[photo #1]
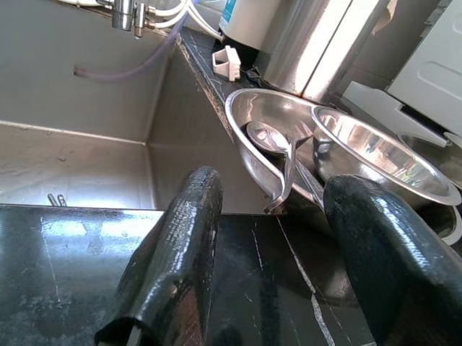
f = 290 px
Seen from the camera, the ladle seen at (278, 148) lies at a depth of 23.0 cm.
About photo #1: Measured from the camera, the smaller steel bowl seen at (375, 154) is 25.6 cm away.
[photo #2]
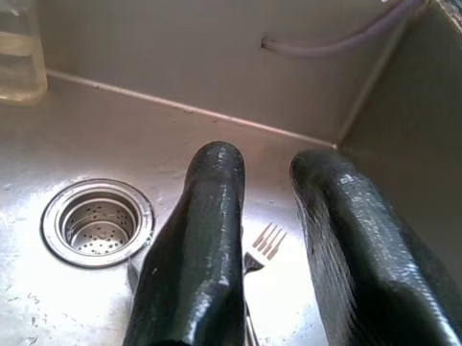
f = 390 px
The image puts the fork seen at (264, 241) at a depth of 39.8 cm.
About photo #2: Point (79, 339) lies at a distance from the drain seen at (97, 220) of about 12.0 cm.
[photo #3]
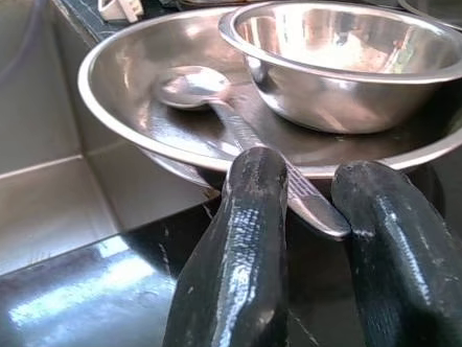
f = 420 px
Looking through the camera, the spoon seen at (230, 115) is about 19.2 cm away.
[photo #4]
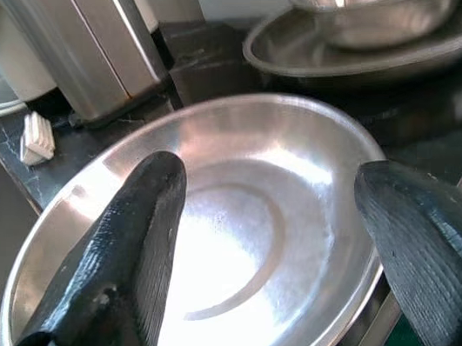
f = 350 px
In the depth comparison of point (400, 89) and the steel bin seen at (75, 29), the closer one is point (400, 89).
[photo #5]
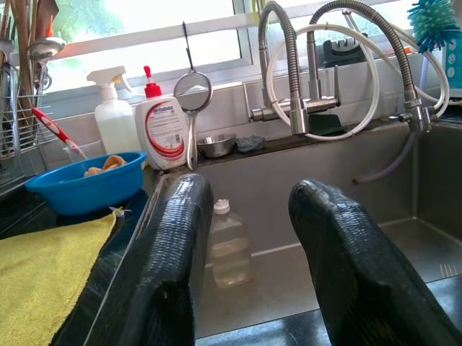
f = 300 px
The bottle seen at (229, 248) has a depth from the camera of 51.9 cm.
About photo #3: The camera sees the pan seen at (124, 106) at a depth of 20.2 cm.
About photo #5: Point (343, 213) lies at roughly 7.1 cm from the camera.
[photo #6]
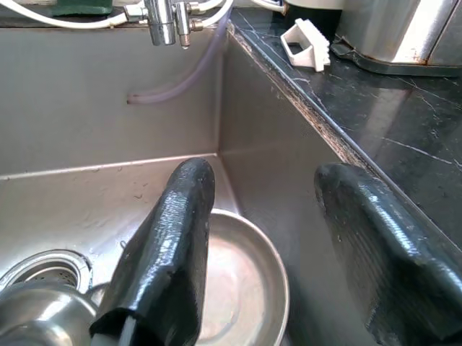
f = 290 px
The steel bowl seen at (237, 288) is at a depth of 31.1 cm.
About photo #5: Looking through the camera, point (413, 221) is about 61.7 cm away.
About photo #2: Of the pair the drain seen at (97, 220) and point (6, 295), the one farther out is the drain seen at (97, 220).
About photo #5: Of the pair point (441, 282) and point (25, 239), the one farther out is point (25, 239).
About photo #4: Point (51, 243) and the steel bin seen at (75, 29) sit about 20.7 cm from each other.
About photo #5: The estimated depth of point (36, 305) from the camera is 21.2 cm.
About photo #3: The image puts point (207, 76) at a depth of 23.1 cm.
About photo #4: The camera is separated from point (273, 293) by 15.8 cm.
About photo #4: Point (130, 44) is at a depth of 33.8 cm.
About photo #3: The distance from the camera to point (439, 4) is 32.6 cm.
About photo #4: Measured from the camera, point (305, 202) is 18.7 cm away.
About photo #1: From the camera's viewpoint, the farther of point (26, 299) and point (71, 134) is point (71, 134).
